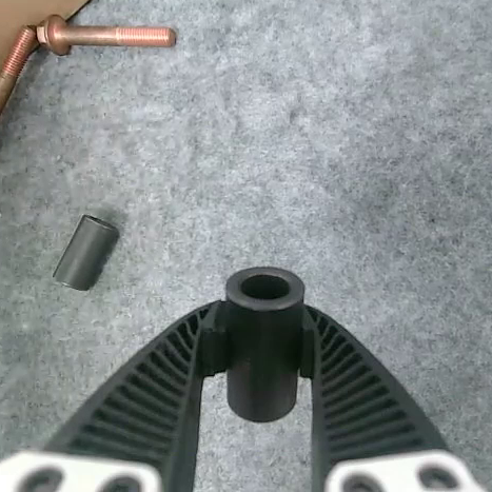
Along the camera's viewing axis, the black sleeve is 12.3 cm out.
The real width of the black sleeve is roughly 2.0 cm.
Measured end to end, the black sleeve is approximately 4.3 cm.
